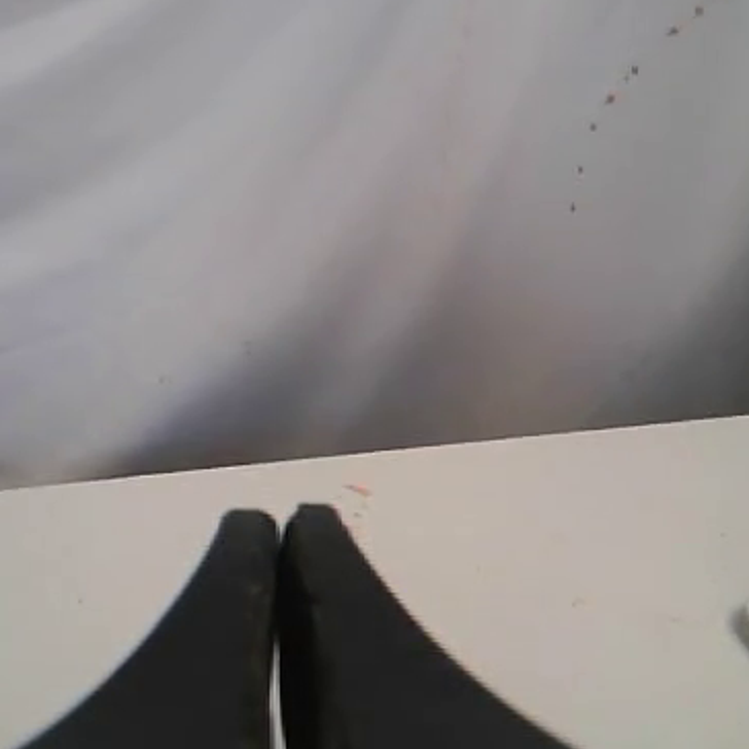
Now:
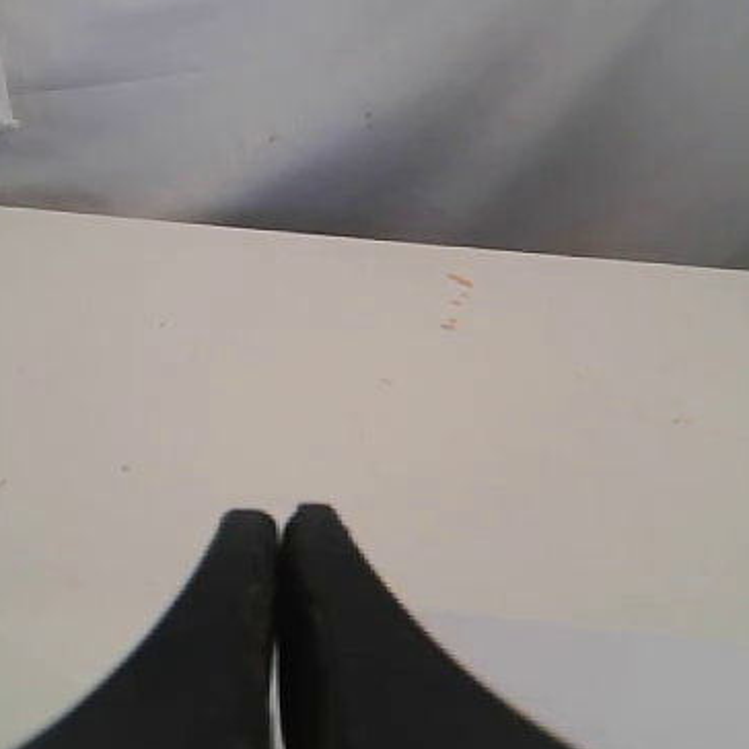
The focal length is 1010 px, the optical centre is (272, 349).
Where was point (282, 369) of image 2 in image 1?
hidden
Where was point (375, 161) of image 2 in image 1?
[260, 383]
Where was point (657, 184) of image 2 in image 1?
[518, 358]
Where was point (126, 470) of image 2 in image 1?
out of view
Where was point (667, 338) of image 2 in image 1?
[552, 515]
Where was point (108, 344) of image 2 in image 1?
[27, 631]
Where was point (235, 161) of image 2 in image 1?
[129, 406]
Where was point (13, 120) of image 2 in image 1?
out of view
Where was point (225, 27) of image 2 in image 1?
[98, 290]
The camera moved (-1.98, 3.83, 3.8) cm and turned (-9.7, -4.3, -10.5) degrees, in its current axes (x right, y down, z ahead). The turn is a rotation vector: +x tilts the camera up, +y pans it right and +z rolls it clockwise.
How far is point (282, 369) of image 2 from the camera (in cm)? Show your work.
In image 1: hidden, so can't triangulate
Depth ≈ 53.6 cm
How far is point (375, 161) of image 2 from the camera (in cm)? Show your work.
In image 1: (260, 383)
Lens distortion: small
Without the rotation = (260, 383) rotated by (9.7, 4.3, 10.5) degrees = (346, 216)
Disparity in y = 216 − 161 = 55 px
Pixels from centre = 216 − 349 = -133 px
Depth = (focal length × move down − pixels from centre × move ahead) / disparity = (1010 × 3.83 − (-133) × 3.8) / 55 = (3868.3 − (-505.4)) / 55 = 4373.7 / 55 = 79.5 cm
